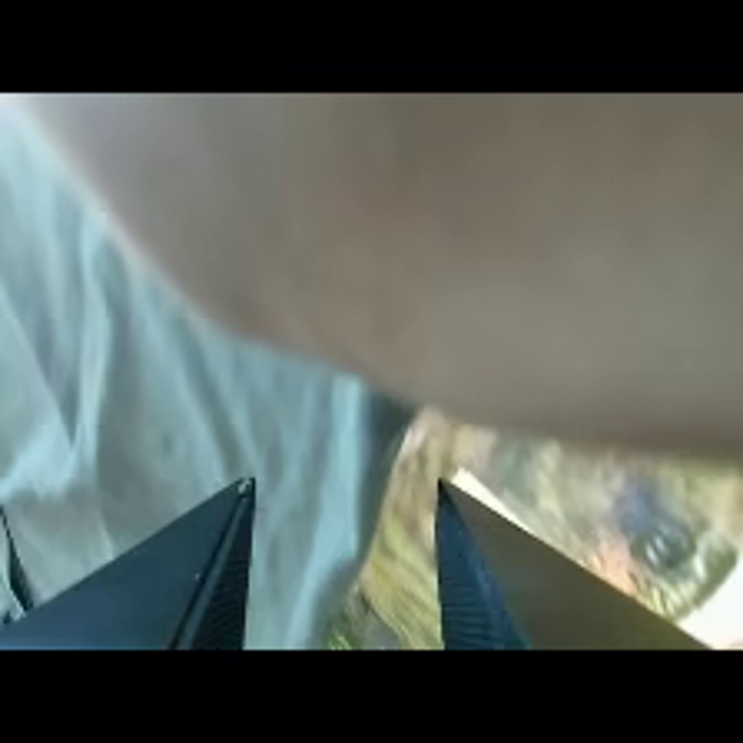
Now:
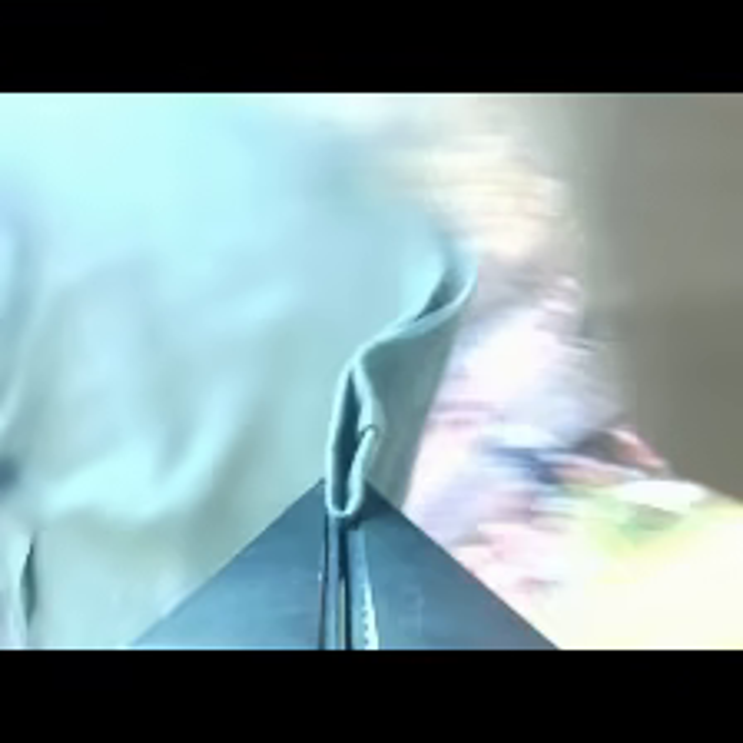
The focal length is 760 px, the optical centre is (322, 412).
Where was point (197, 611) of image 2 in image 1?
on the gripper
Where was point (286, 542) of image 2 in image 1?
on the gripper
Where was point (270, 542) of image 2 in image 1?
on the gripper
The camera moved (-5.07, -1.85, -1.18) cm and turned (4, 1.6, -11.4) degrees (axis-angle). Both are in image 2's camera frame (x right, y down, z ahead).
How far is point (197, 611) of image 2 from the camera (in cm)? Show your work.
In image 1: it moves with the camera, so can't triangulate
Depth ≈ 10.5 cm
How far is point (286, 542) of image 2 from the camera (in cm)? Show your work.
In image 1: it moves with the camera, so can't triangulate
Depth ≈ 12.8 cm
